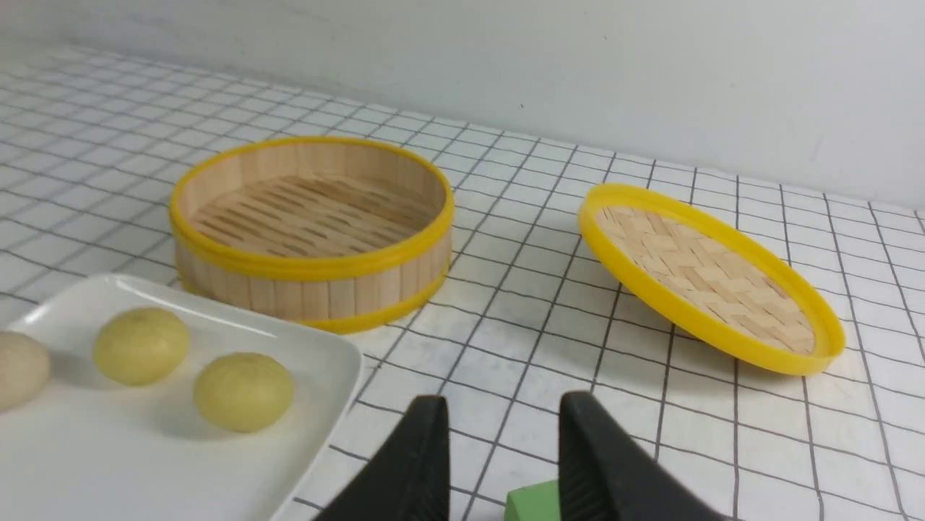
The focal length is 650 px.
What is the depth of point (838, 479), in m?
0.401
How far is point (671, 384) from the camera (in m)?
0.462
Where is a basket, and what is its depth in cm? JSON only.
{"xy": [313, 215], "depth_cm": 57.3}
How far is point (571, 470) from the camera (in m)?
0.104
